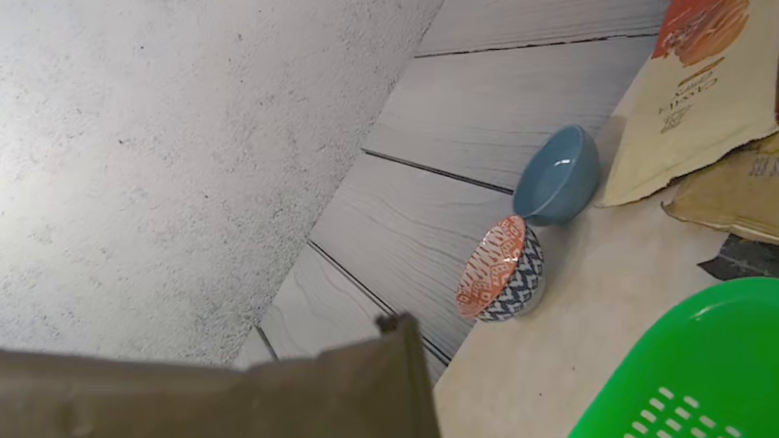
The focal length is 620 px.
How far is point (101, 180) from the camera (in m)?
0.763
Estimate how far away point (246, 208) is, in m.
0.794
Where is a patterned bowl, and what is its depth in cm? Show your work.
Position in the image: (501, 274)
Opposite edges: (489, 321), (517, 216)
Apparent span = sqrt((517 - 489)^2 + (321 - 216)^2) = 109 px
Actual span ≈ 10.6 cm
Distance from the camera = focal length * actual span / apparent span = 620 * 10.6 / 109 = 60.3 cm
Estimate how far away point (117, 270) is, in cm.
78.5
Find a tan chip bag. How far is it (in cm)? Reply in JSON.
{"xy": [705, 101], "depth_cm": 48.9}
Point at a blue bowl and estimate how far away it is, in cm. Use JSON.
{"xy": [557, 185], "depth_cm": 68.3}
